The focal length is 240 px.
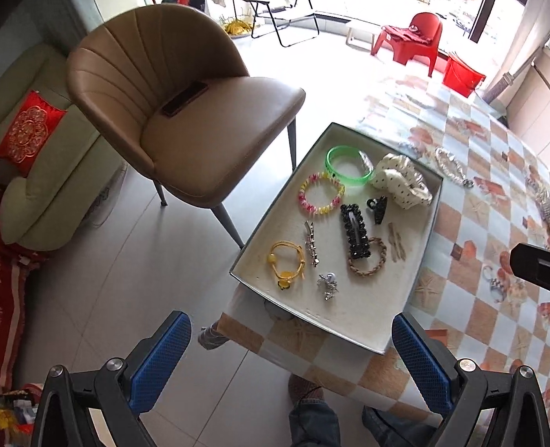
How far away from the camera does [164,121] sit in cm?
64.7

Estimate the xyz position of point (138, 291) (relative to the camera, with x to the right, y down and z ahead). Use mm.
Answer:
(-590, 278, 891)

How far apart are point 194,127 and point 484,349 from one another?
31.89 inches

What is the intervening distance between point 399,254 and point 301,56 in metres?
1.766

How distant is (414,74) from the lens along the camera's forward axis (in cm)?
48.5

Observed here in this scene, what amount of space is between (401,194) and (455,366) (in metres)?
0.284

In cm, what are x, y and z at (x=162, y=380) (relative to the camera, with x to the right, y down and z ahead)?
(-4.8, 6.3, 7.6)

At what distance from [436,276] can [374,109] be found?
1.137 ft

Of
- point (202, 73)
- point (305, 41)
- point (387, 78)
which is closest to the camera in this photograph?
point (387, 78)

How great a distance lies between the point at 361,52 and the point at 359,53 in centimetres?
4.3

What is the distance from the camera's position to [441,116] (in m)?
0.423

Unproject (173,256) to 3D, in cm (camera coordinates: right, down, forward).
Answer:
(-42.6, 13.0, 94.1)

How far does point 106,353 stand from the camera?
78.4cm

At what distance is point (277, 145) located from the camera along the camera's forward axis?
111.6 centimetres

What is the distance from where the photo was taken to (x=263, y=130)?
59.0cm

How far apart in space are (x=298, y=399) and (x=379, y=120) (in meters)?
0.824

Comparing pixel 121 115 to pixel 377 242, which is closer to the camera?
pixel 377 242

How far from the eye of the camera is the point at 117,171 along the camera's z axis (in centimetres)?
114.6

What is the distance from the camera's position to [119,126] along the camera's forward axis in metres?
0.482

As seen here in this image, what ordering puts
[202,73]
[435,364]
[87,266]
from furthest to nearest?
[87,266] → [202,73] → [435,364]

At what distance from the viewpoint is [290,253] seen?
31.7cm

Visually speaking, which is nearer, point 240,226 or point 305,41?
point 240,226
